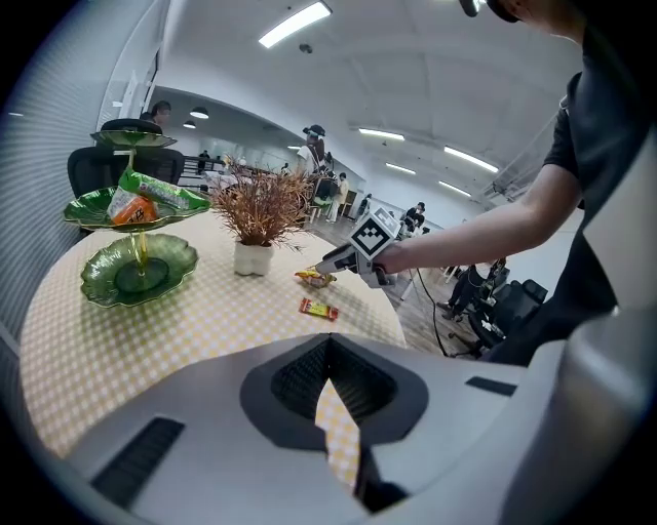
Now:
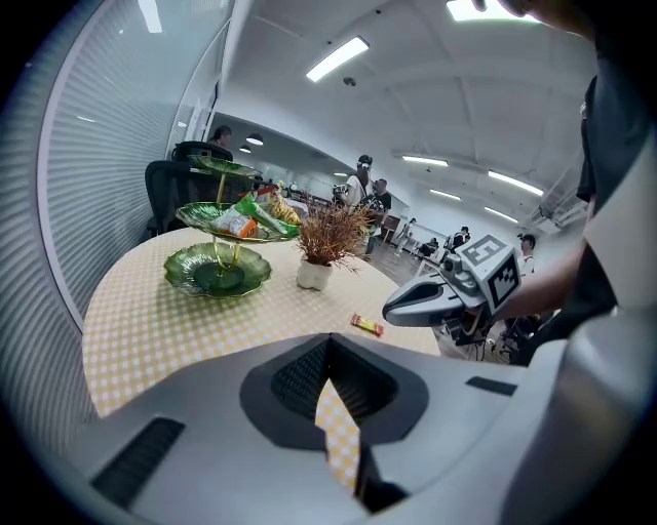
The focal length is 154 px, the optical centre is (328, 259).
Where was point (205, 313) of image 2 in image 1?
[129, 324]
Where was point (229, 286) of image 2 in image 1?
[153, 286]
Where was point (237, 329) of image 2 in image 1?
[162, 339]
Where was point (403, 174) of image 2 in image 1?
[359, 148]
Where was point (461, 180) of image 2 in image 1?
[417, 155]
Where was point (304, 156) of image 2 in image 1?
[254, 128]
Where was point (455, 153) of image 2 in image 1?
[412, 128]
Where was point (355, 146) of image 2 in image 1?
[310, 116]
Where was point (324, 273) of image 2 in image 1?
[264, 254]
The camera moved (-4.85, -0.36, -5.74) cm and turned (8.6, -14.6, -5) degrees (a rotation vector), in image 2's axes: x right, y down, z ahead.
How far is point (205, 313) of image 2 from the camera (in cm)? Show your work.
Match in image 1: (129, 324)
Lens distortion: too large to triangulate
Depth ≈ 24.5 cm
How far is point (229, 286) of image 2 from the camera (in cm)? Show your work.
Match in image 1: (153, 286)
Lens distortion: too large to triangulate
Depth ≈ 31.2 cm
